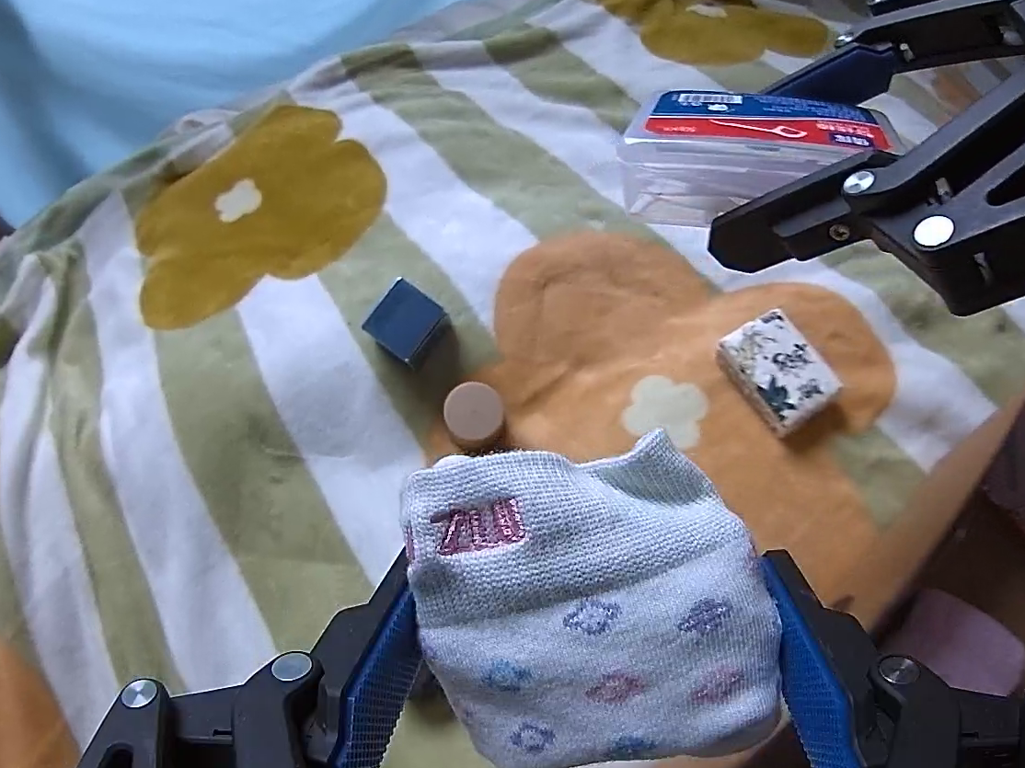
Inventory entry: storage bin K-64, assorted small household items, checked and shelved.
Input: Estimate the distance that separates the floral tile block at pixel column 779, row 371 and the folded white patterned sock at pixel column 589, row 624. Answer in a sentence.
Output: The vector from the floral tile block at pixel column 779, row 371 to the folded white patterned sock at pixel column 589, row 624 has a length of 23.5 cm.
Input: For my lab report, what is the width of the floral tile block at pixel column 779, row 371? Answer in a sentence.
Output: To grasp the floral tile block at pixel column 779, row 371, the gripper must open about 6.4 cm.
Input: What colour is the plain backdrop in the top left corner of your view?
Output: It is light blue.
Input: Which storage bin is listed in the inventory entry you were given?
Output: Bin K-64
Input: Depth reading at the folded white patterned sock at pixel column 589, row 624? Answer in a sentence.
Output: The camera depth at the folded white patterned sock at pixel column 589, row 624 is 9.4 cm.
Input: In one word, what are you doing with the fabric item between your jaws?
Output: Gripping
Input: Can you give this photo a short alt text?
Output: A black and blue gripper holds a folded patterned cloth item above a striped, flowered blanket with small objects on it, while another gripper holds a clear plastic box.
